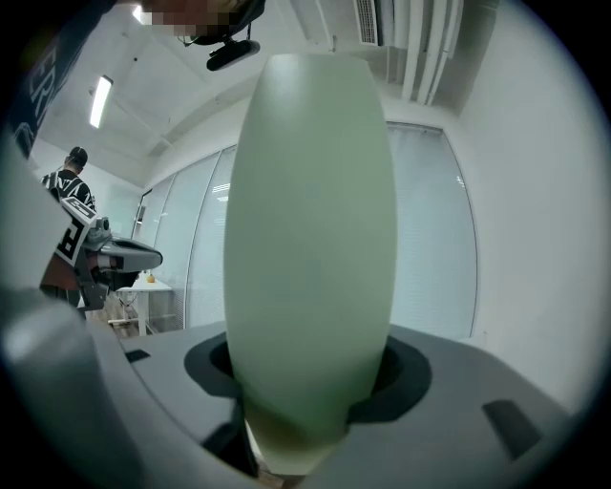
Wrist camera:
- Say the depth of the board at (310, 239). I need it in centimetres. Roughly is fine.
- Maybe 6 centimetres.
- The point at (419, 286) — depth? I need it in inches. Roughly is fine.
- About 25 inches from the camera.
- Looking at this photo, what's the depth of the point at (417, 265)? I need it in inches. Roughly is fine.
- Maybe 26 inches.
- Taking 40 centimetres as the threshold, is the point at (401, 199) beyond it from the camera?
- Yes
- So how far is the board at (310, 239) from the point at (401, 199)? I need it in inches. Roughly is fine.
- About 37 inches apart.
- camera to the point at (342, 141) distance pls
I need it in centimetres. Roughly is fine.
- 5 centimetres or so.
